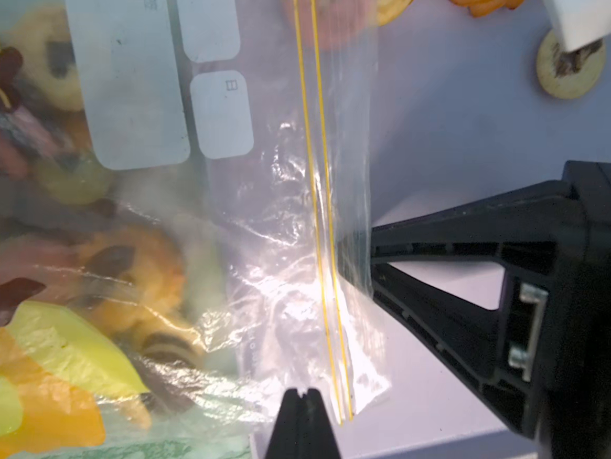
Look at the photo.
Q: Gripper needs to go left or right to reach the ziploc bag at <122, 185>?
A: Left.
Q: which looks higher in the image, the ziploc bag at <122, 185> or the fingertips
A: The ziploc bag at <122, 185>.
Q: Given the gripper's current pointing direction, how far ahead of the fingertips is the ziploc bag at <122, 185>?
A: 4.9 cm.
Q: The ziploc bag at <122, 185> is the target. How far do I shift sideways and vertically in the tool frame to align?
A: 5.9 cm to the left / 4.0 cm up.
